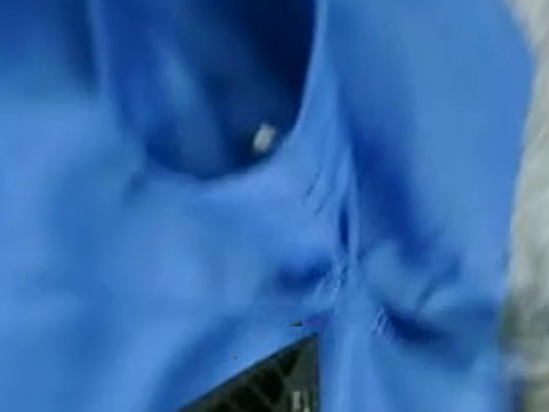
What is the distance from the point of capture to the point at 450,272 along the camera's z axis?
0.641 ft

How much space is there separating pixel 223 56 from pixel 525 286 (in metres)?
0.083

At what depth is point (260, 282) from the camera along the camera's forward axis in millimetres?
198

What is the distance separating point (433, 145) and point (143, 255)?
0.065 metres

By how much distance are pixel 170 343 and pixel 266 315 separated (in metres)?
0.022

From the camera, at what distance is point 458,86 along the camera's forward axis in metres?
0.191

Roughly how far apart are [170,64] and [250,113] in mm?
19

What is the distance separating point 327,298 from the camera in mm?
195

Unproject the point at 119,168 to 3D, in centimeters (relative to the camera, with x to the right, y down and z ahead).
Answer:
(-3.2, -0.8, 19.5)

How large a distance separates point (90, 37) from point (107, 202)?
34 millimetres

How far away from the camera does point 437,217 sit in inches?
7.57

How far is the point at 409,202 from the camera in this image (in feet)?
0.630

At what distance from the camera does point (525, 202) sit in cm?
19.9

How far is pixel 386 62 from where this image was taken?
188 mm

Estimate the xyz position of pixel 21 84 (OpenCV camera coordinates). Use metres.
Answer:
(-0.050, -0.024, 0.191)

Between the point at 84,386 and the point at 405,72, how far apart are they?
0.314 ft

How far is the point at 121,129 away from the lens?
193mm

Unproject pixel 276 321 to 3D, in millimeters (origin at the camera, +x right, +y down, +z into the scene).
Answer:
(0, 24, 197)
